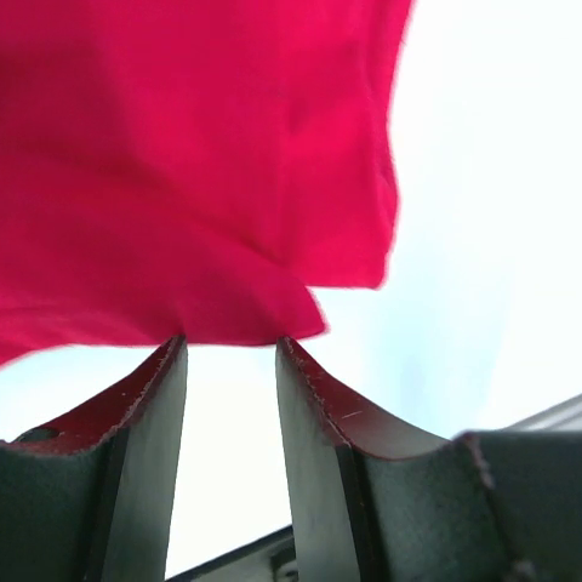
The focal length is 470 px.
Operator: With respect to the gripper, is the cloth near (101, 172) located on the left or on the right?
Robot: left
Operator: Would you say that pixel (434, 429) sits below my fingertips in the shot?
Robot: yes
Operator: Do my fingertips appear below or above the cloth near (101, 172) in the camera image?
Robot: below
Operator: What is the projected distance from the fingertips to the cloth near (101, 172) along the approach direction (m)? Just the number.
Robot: 0.033
